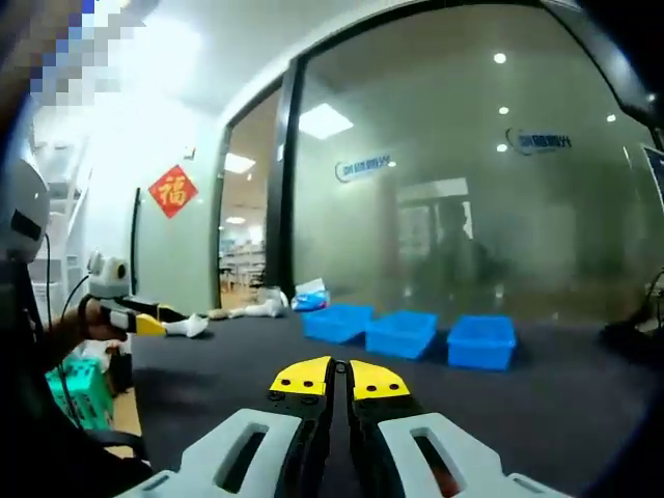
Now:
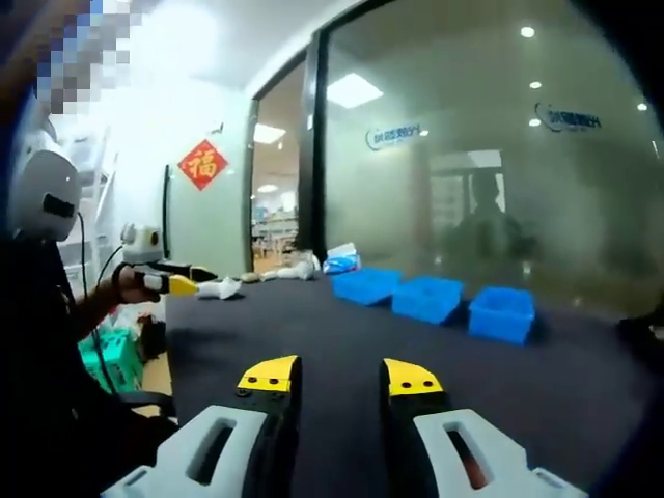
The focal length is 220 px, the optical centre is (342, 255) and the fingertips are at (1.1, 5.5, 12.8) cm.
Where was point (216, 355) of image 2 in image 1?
[183, 397]
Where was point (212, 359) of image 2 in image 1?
[179, 402]
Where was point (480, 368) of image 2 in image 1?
[466, 399]
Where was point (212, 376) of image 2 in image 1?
[179, 421]
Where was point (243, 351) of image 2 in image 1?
[212, 393]
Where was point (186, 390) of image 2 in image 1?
[154, 435]
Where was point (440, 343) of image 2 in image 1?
[419, 377]
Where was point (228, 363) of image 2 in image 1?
[196, 406]
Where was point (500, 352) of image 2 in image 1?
[483, 380]
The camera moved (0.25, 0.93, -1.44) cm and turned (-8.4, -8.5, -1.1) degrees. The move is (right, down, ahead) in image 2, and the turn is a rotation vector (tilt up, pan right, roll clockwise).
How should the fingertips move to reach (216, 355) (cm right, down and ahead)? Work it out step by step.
In image 1: (183, 397)
Lens distortion: too large to triangulate
Depth by eye ≈ 26.0 cm
Right of the camera ≈ -18.4 cm
Down from the camera ≈ 14.6 cm
From the fingertips = (right, down, depth) - fingertips = (-18.4, 14.6, 26.0) - (1.1, 5.5, 12.8) = (-19.5, 9.1, 13.2) cm
Is that point where the fingertips would close? no
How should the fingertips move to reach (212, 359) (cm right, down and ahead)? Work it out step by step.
In image 1: (179, 402)
Lens distortion: too large to triangulate
Depth by eye ≈ 24.8 cm
Right of the camera ≈ -18.5 cm
Down from the camera ≈ 14.8 cm
From the fingertips = (right, down, depth) - fingertips = (-18.5, 14.8, 24.8) - (1.1, 5.5, 12.8) = (-19.6, 9.3, 12.0) cm
Is that point where the fingertips would close? no
